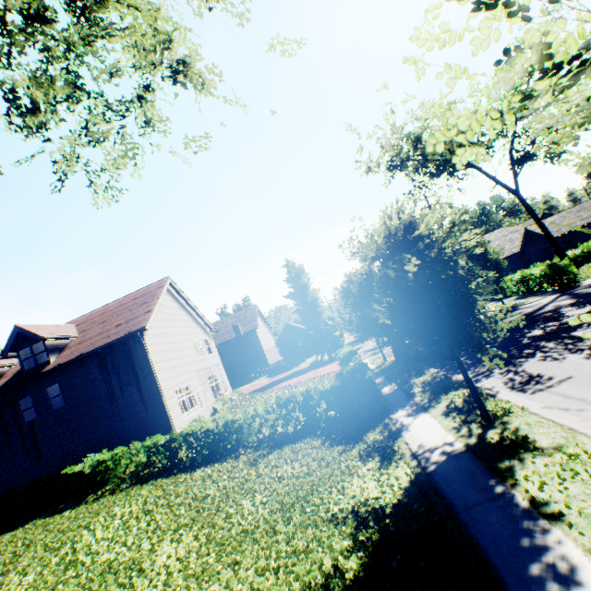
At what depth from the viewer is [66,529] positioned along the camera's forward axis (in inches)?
390

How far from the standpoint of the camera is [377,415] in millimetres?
11391

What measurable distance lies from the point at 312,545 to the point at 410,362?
508 inches

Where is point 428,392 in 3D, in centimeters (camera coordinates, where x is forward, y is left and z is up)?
(1167, -523, -385)

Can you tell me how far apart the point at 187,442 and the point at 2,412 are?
14.8m

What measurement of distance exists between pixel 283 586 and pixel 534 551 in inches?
150

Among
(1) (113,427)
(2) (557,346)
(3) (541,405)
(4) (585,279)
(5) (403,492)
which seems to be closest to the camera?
(5) (403,492)

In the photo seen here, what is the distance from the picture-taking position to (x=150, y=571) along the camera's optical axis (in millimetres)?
6383

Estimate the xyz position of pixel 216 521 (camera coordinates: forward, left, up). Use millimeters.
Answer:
(7520, 2009, -5745)

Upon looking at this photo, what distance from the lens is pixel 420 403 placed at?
36.5 feet

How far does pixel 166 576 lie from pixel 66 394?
16.8 meters

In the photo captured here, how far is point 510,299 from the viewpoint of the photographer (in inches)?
1016

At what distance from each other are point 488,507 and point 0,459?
26.1 meters

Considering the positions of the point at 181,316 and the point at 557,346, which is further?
the point at 181,316

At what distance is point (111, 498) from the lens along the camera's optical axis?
38.5ft

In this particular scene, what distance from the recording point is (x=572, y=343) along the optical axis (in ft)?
35.7

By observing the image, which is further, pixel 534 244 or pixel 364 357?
pixel 534 244

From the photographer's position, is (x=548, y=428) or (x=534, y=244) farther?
(x=534, y=244)

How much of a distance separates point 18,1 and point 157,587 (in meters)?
10.3

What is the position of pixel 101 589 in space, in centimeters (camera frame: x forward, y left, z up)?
(620, 408, -617)

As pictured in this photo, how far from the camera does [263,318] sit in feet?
177

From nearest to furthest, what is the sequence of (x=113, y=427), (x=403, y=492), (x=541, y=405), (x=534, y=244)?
1. (x=403, y=492)
2. (x=541, y=405)
3. (x=113, y=427)
4. (x=534, y=244)

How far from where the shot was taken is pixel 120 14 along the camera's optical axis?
5.88m
